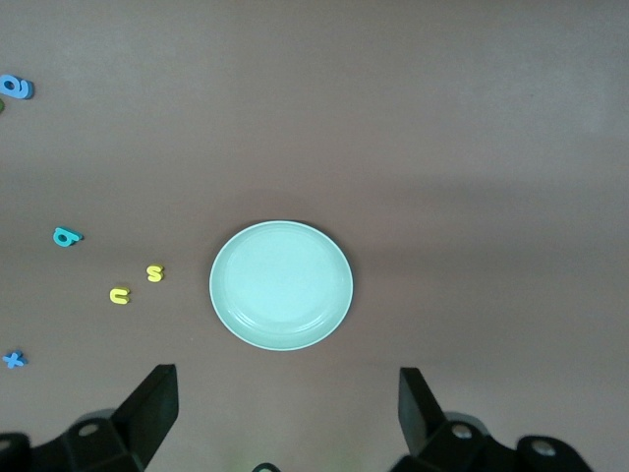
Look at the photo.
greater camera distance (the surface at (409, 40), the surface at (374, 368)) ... The surface at (374, 368)
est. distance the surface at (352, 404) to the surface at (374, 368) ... 79 millimetres
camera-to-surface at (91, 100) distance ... 468 millimetres
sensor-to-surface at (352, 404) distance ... 624 millimetres
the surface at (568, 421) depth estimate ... 648 millimetres
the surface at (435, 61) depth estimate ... 466 millimetres
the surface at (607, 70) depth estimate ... 475 millimetres
